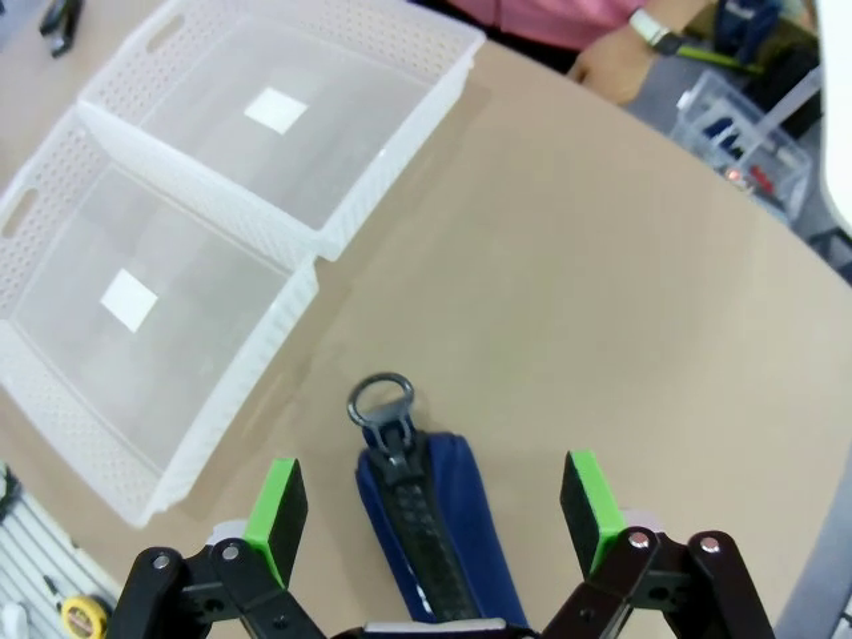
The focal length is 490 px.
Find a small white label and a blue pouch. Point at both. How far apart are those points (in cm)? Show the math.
Small white label: at (128, 298), depth ≈ 34.9 cm
Blue pouch: at (421, 489), depth ≈ 24.4 cm
Offset across the image ≈ 26.7 cm
Depth offset = 34.9 - 24.4 = 10.5 cm
Total distance = sqrt(offset across the image^2 + depth offset^2) = sqrt(26.7^2 + 10.5^2) = 28.7 cm
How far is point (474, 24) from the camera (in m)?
0.516
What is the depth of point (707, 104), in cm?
139.8
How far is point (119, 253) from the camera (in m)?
0.358
